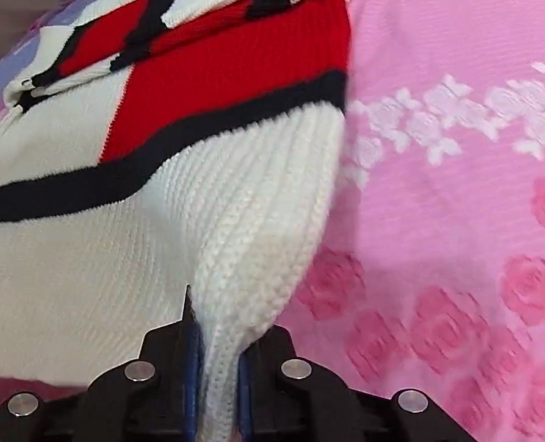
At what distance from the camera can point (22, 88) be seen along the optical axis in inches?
15.84

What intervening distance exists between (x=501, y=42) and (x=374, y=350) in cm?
22.5

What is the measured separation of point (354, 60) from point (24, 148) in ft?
1.153

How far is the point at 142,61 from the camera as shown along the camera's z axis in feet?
1.081

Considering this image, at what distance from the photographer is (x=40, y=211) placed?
0.283 meters

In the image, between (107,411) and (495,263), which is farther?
(495,263)

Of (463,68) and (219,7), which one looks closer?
(463,68)

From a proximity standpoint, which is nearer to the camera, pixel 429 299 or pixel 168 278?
pixel 429 299

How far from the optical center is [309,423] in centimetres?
6.9

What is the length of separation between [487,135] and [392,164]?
0.208 ft

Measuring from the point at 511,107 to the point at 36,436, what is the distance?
0.865 feet

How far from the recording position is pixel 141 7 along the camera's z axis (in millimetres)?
383

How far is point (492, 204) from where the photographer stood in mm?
176

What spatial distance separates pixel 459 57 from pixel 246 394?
247 mm

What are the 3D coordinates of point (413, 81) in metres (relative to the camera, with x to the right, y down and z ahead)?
(0.096, -0.089, 0.225)

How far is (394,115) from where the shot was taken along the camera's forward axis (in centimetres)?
21.9

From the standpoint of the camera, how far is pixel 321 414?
69 millimetres

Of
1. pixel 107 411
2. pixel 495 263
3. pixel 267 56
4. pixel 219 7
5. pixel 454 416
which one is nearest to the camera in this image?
pixel 107 411

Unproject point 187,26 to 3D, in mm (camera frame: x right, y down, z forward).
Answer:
(-76, -186, 320)

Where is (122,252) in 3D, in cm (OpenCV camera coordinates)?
(-9.6, 2.1, 23.0)

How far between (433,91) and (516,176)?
0.251 feet

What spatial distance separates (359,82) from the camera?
238 millimetres

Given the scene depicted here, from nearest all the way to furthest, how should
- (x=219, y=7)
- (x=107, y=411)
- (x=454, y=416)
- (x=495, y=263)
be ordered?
(x=107, y=411) < (x=454, y=416) < (x=495, y=263) < (x=219, y=7)
